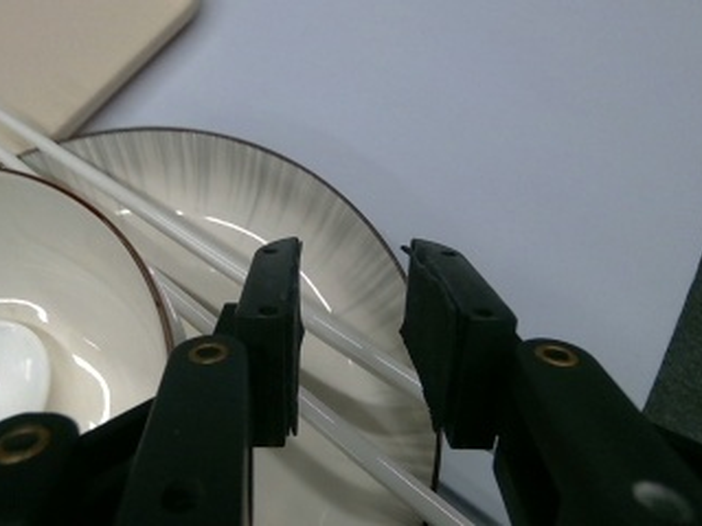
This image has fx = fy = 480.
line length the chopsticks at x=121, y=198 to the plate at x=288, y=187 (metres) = 0.062
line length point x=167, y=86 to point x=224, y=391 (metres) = 0.189
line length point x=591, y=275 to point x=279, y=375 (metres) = 0.162
